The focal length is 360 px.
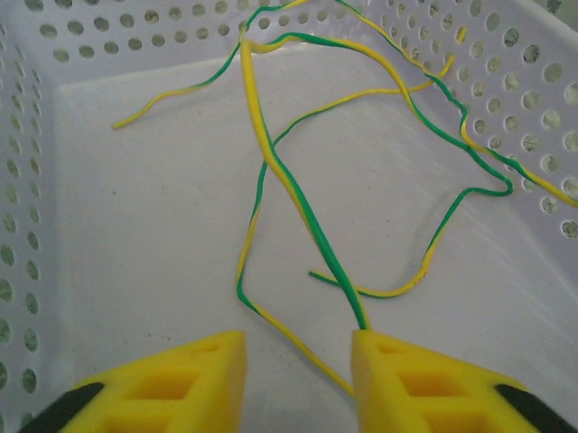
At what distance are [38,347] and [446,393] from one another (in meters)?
0.147

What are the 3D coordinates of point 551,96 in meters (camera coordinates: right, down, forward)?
(0.119, -0.056, 0.162)

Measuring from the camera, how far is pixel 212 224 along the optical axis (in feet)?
0.598

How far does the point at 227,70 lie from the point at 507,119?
179 millimetres

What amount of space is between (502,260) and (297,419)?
12.7cm

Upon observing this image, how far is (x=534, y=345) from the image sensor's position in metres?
0.159

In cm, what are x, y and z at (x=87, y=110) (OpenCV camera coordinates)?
(-12.9, -6.7, 22.0)

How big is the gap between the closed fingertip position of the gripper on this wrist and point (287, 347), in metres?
0.063

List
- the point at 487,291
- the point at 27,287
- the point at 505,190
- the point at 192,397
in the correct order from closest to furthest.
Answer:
the point at 192,397
the point at 27,287
the point at 487,291
the point at 505,190

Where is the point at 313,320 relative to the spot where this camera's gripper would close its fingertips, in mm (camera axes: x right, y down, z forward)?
(8, 11, 66)

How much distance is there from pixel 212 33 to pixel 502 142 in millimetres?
196

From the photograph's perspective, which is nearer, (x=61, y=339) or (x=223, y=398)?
(x=223, y=398)

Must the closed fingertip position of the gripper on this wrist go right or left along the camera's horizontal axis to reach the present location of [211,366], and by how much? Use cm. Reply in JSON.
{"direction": "left", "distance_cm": 1.8}

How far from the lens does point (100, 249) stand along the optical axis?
17.1 cm

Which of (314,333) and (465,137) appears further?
(465,137)

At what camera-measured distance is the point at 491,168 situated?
0.202m

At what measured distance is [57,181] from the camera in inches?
7.49

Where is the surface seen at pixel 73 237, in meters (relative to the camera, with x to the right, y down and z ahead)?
(-0.109, 0.010, 0.174)

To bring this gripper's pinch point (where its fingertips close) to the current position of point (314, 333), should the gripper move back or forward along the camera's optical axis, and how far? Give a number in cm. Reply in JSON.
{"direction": "forward", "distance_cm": 6.3}

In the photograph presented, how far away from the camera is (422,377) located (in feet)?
0.234

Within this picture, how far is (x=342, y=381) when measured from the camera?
0.145 meters

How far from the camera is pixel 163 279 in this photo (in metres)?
0.165

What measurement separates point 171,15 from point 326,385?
0.232 meters

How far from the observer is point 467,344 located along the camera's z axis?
157 mm

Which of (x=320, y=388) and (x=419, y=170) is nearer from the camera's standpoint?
(x=320, y=388)

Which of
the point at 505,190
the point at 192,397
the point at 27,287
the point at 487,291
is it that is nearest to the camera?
the point at 192,397

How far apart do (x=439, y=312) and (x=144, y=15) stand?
0.787ft
